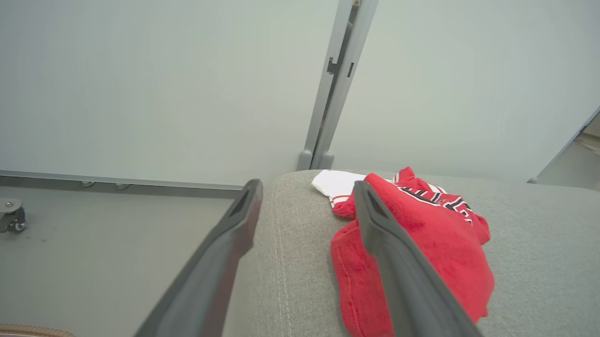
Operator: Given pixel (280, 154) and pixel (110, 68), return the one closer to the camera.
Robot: pixel (110, 68)
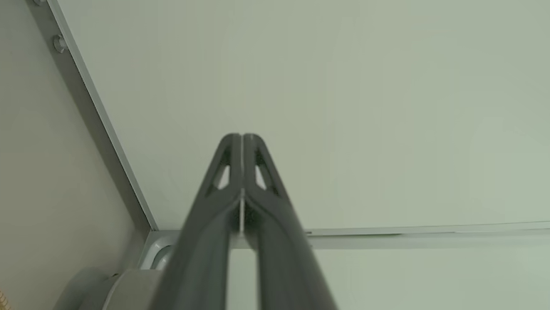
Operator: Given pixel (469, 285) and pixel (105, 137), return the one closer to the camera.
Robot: pixel (105, 137)
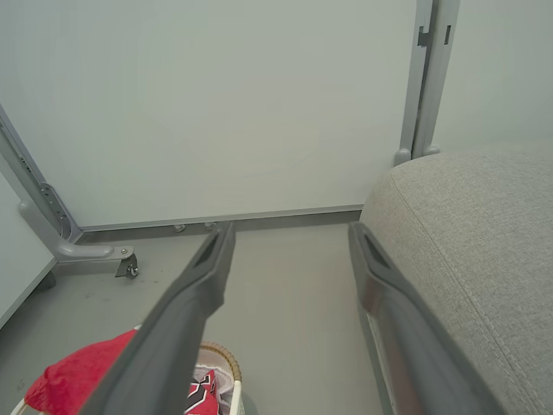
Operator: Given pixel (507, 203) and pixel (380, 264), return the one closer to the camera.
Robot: pixel (380, 264)
